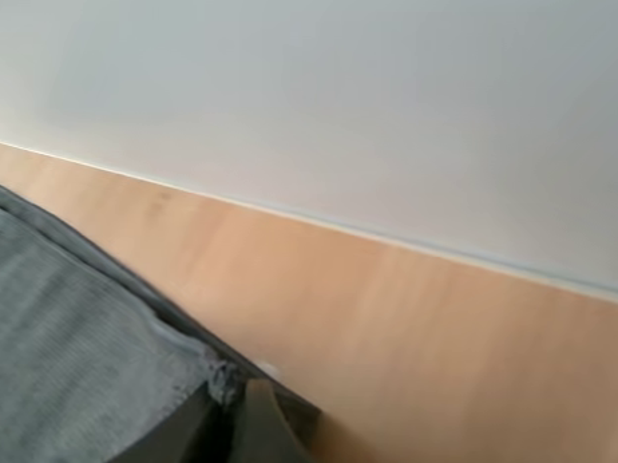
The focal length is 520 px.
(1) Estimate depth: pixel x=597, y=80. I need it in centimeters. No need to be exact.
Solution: 8 cm.
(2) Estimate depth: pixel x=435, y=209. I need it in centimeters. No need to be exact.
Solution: 15 cm.
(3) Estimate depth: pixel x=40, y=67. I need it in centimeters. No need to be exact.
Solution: 21 cm.
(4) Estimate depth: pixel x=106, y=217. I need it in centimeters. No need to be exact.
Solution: 28 cm.
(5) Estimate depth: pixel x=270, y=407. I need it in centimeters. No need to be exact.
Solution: 10 cm.
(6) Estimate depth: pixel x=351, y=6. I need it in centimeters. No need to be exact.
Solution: 10 cm.
